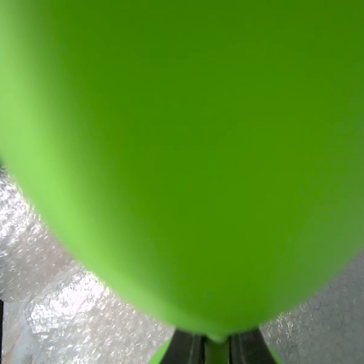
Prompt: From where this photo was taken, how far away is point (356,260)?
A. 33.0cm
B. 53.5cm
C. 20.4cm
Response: C

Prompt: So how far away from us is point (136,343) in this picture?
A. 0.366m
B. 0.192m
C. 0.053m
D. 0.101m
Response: B

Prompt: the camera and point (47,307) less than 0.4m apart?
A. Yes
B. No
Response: A

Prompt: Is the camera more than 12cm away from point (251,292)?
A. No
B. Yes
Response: A

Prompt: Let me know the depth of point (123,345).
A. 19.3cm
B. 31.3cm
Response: A

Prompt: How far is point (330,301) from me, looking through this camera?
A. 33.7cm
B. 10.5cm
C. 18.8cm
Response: C

